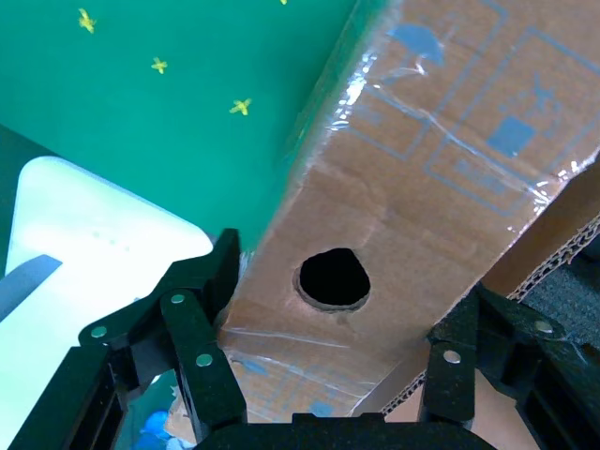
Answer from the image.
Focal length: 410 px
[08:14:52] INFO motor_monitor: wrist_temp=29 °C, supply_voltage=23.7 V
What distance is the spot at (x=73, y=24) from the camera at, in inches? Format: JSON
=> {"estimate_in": 12.7}
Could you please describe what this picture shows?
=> A black gripper is positioned around a brown cardboard box with a dark round hole and blue printing, beside a green surface with small yellow marks and a white object with rounded corners.
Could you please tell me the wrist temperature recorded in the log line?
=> The recorded wrist temperature is 29 °C.
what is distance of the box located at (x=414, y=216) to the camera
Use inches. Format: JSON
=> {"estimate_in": 4.0}
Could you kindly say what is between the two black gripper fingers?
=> A cardboard box is between the two gripper fingers.
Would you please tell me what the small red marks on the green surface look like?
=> They're yellow, not red, and look like small crosses.
